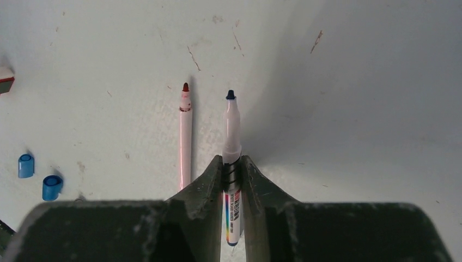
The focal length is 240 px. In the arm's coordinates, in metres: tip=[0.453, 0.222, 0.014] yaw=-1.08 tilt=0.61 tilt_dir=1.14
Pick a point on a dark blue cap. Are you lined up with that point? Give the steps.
Dark blue cap: pixel (26, 159)
Where the gripper would land if lowered straight down: (234, 156)
Gap right in the picture ≈ -0.244 m
Gap up in the picture ≈ -0.051 m
Picture right, in the arm's axes = (cos(yaw), sin(yaw)) = (cos(-1.08), sin(-1.08)) = (0.471, -0.882)
Picture up, in the arm's axes = (-sin(yaw), cos(yaw)) = (0.882, 0.471)
Move = gap right × picture right + gap up × picture up = -0.244 × (0.471, -0.882) + (-0.051) × (0.882, 0.471) = (-0.160, 0.191) m
New position = tip + move = (0.453, 0.222) + (-0.160, 0.191) = (0.293, 0.413) m
Length of the move = √((-0.160)² + 0.191²) = 0.249 m
Lined up (within 0.02 m)? 0.249 ≥ 0.02, so no
